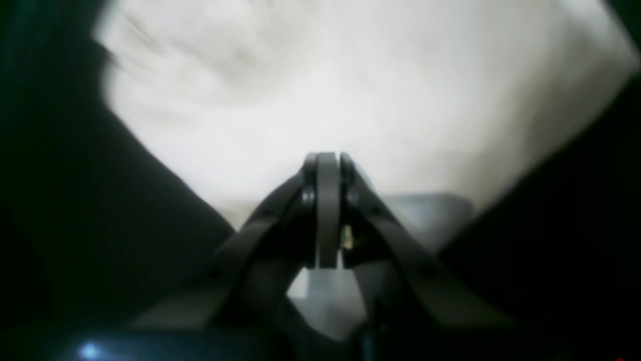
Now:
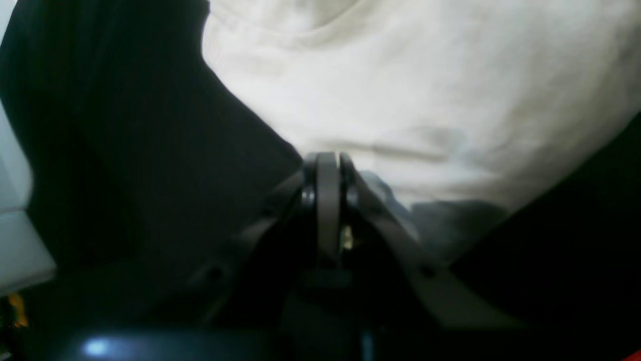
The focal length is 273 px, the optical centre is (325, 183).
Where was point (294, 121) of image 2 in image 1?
[212, 171]
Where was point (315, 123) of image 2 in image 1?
[233, 173]
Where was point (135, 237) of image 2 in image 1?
[48, 295]
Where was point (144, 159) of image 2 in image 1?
[52, 208]
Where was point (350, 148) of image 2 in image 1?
hidden
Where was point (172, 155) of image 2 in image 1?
[83, 205]
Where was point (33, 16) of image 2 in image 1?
out of view
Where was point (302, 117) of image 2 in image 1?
[220, 167]
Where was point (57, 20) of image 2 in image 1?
out of view
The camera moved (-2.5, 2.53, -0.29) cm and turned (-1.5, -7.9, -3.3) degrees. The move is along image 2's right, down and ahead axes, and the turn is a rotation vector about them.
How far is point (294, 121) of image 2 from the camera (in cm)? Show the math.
Same point in image 1: (212, 171)
Lens distortion: small
Without the rotation = (212, 171) rotated by (1.5, 7.9, 3.3) degrees = (255, 159)
Parallax in x = 255 − 294 = -39 px
Pixels from centre = 255 − 325 = -70 px
Depth = (focal length × move right − pixels from centre × move ahead) / parallax = (273 × (-2.5) − (-70) × (-0.29)) / (-39) = (-682.5 − 20.3) / (-39) = -702.8 / (-39) = 18.0 cm
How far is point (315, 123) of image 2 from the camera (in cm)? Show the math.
Same point in image 1: (233, 173)
Lens distortion: small
Without the rotation = (233, 173) rotated by (1.5, 7.9, 3.3) degrees = (274, 162)
Parallax in x = 274 − 315 = -41 px
Pixels from centre = 274 − 325 = -51 px
Depth = (focal length × move right − pixels from centre × move ahead) / parallax = (273 × (-2.5) − (-51) × (-0.29)) / (-41) = (-682.5 − 14.79) / (-41) = -697.29 / (-41) = 17.0 cm
